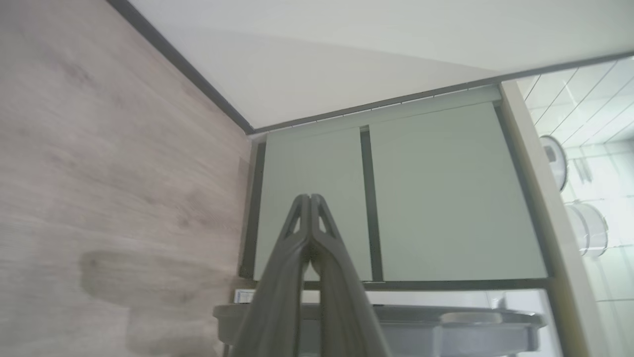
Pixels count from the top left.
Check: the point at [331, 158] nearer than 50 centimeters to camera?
nope
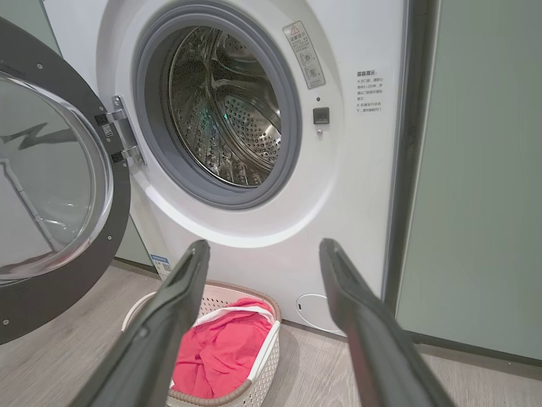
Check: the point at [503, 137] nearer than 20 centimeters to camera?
nope
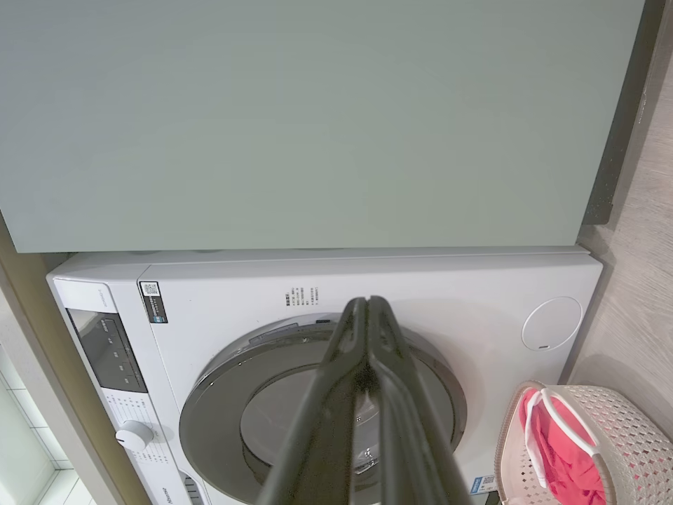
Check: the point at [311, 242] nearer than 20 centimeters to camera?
nope
